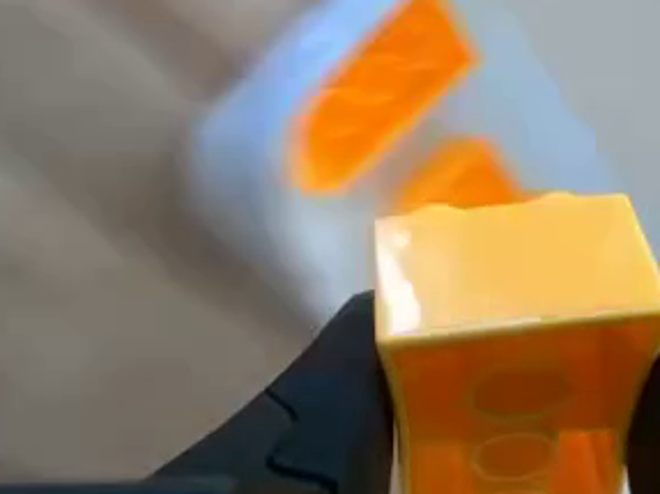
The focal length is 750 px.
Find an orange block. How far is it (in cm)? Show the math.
Location: (516, 368)
Edges: (390, 389), (650, 370)
Size in the image = √((650 - 390)² + (389 - 370)²) = 261 px
True size ≈ 2.9 cm
Distance from the camera = focal length × true size / size in the image = 750 × 2.9 / 261 = 8.3 cm
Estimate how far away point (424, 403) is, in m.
0.085
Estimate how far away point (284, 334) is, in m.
0.223
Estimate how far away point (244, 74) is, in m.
0.215
